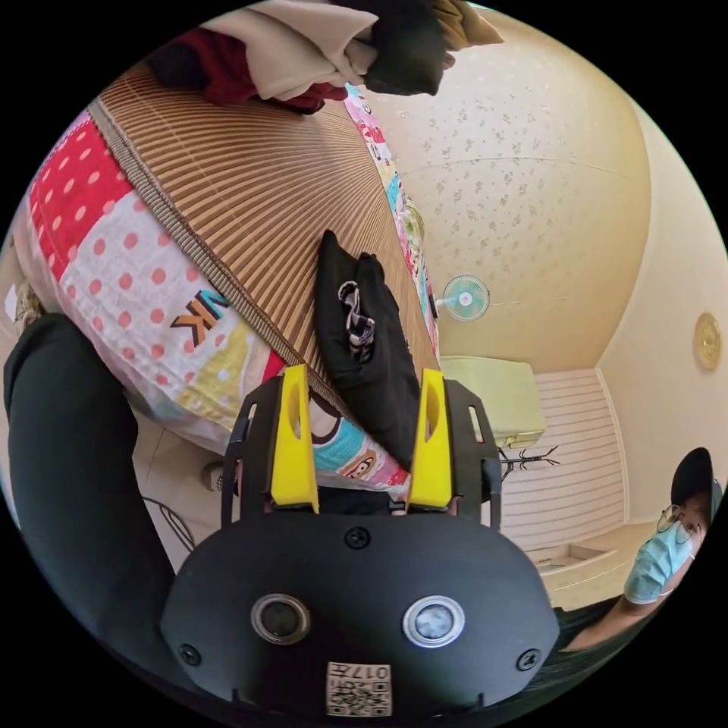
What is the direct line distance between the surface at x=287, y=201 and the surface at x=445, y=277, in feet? About 6.1ft
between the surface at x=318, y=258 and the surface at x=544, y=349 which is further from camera The surface at x=544, y=349
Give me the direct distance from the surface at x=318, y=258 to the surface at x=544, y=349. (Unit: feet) About 9.5ft
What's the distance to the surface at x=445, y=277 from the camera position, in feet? About 5.7ft
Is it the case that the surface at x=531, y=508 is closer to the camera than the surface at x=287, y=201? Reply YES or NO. NO
